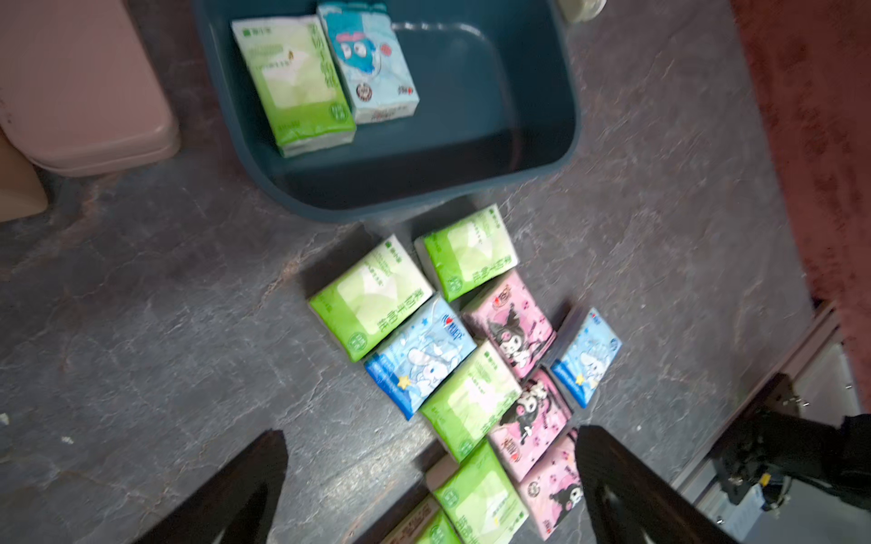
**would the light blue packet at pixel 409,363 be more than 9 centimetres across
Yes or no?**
No

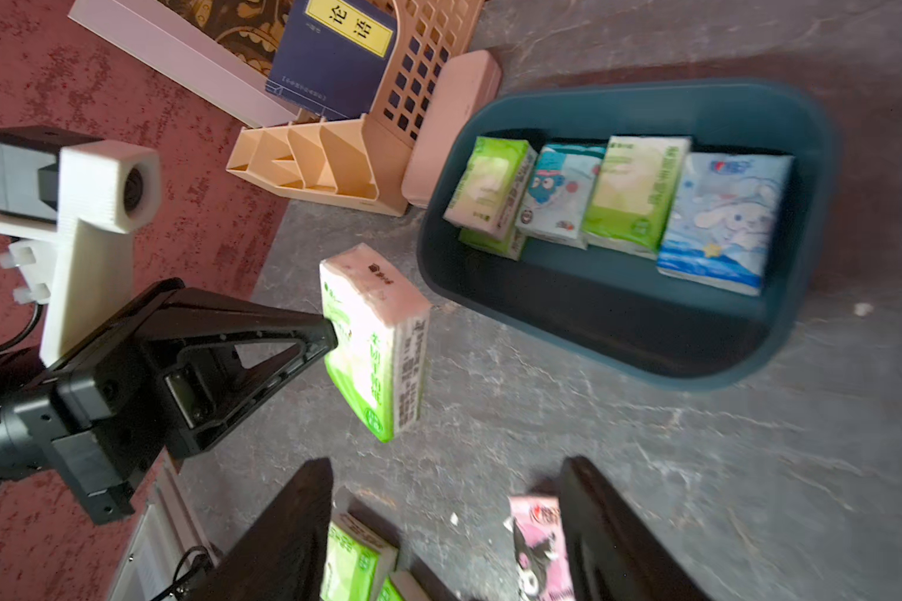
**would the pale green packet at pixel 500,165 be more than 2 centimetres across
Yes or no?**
Yes

